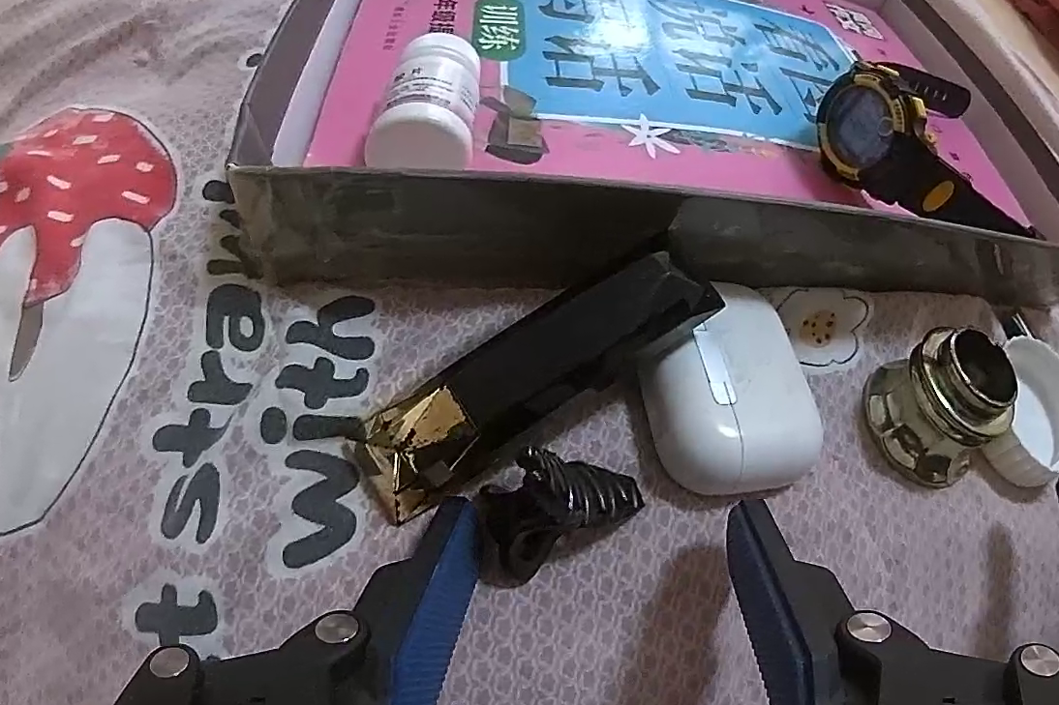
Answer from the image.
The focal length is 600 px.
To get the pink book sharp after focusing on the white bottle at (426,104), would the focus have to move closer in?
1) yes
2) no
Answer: 2
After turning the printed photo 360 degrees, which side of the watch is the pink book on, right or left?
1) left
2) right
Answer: 1
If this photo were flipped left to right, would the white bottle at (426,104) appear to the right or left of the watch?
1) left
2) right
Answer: 2
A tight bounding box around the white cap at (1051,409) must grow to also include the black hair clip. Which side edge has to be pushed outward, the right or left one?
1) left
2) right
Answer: 1
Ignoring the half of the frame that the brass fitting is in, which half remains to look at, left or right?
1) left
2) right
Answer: 1
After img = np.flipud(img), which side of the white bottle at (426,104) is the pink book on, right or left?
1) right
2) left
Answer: 1
